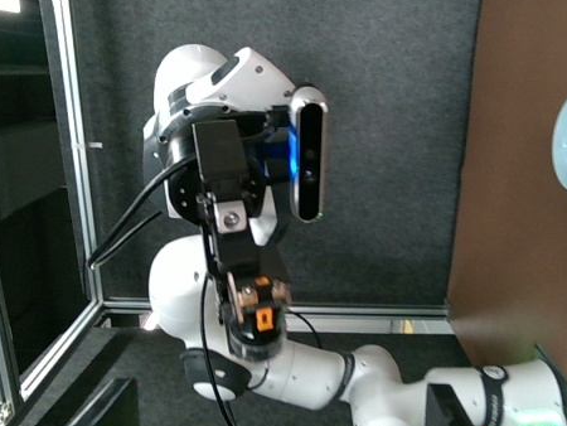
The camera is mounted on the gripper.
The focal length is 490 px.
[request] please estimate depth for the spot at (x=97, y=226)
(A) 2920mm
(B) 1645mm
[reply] B
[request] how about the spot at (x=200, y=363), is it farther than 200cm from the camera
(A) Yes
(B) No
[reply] B
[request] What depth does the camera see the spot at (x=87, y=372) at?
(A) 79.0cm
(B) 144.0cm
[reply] B
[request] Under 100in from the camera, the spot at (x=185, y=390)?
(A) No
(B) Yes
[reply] B
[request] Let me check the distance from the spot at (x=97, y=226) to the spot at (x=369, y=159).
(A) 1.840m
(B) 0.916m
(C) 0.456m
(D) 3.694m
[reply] B
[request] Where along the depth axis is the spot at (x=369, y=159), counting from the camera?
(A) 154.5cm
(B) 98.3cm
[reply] A
